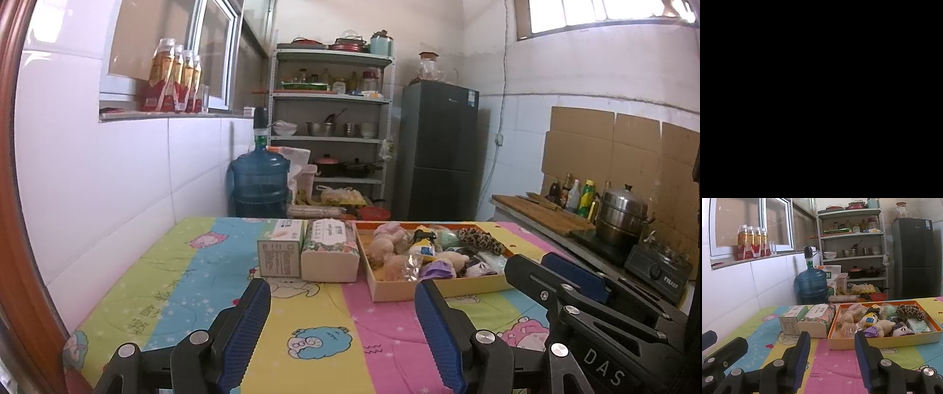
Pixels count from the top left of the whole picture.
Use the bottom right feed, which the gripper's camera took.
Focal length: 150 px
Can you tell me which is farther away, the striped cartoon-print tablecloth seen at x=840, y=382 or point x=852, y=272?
point x=852, y=272

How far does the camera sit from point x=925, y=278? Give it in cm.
177.0 cm

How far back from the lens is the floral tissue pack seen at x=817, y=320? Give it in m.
0.399 m

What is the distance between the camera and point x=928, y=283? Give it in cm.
178.2 cm

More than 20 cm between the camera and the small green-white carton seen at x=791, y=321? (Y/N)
Y

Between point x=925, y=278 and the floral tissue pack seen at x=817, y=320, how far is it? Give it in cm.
208.5 cm

